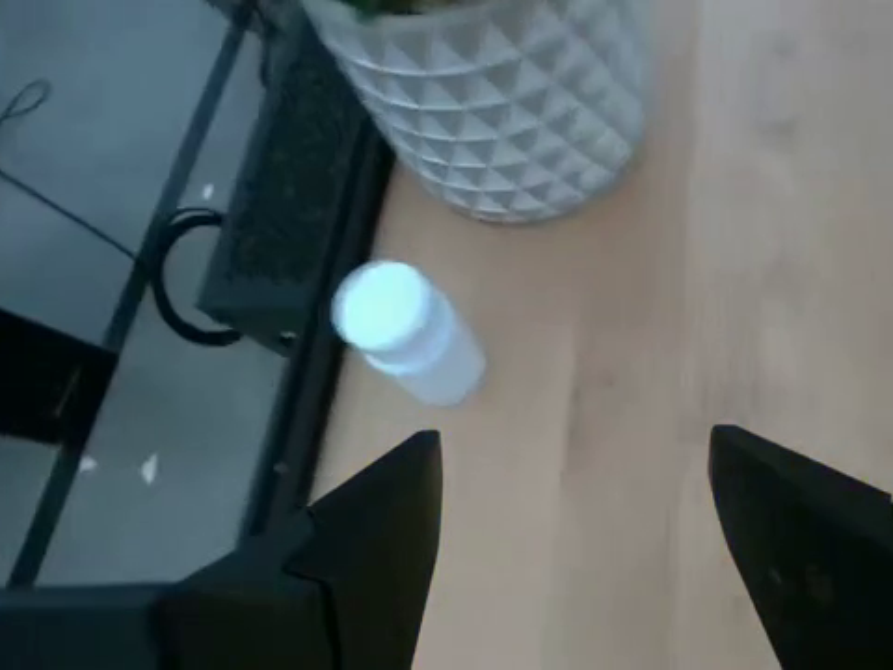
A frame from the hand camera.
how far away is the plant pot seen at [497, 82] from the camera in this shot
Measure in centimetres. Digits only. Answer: 21.4
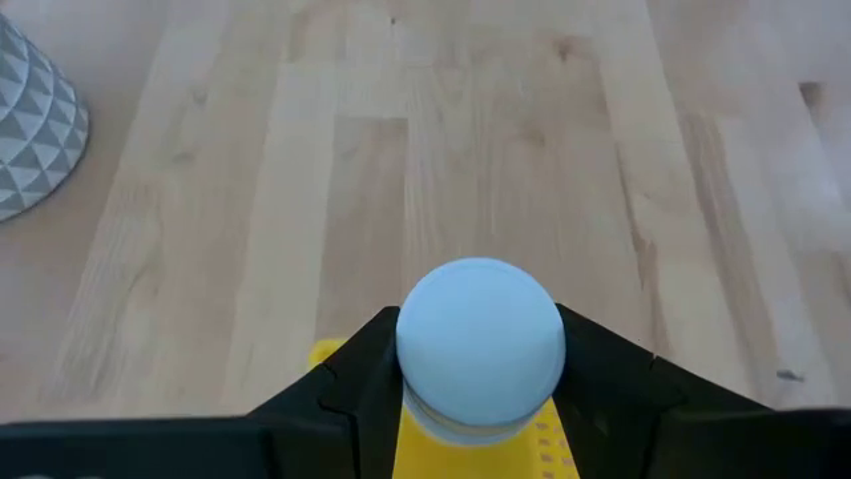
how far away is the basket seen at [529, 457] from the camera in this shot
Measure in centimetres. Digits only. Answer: 21.4
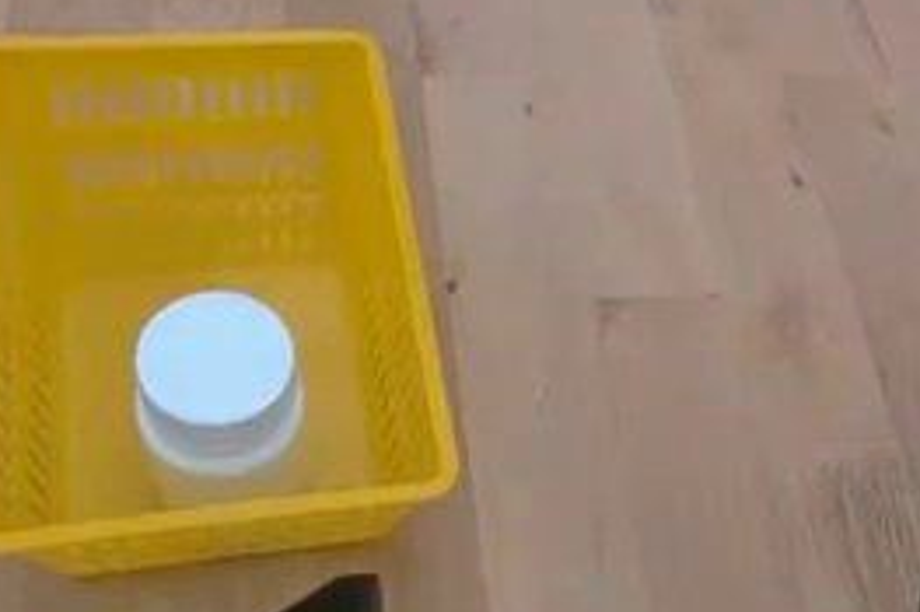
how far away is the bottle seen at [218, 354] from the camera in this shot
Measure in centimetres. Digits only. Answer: 25.7
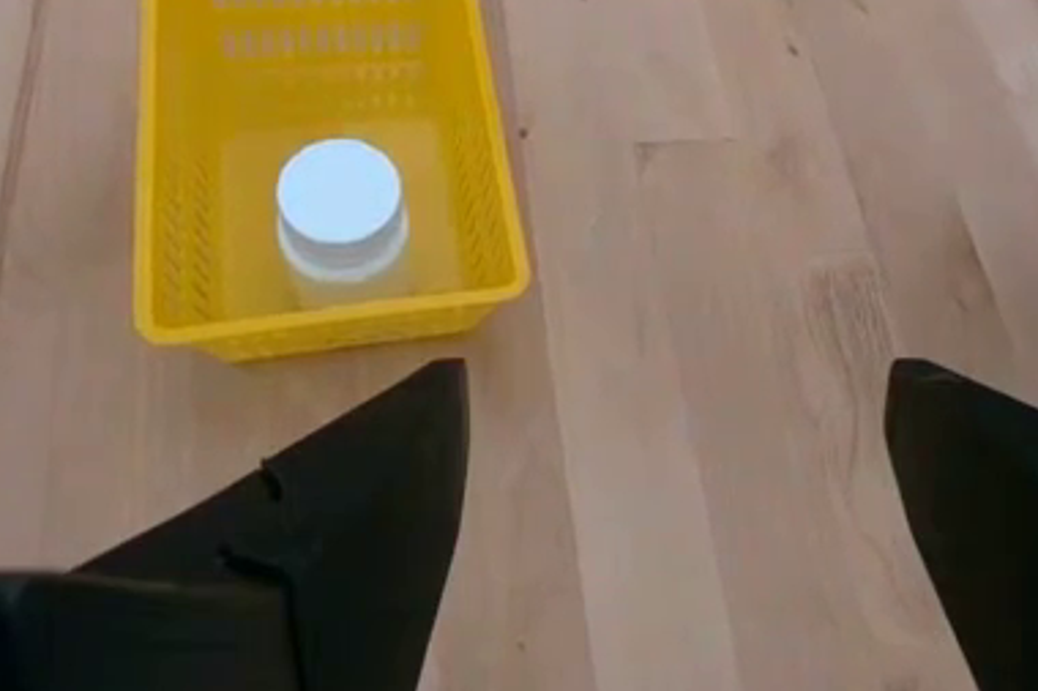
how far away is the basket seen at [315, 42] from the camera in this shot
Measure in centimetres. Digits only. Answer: 34.5
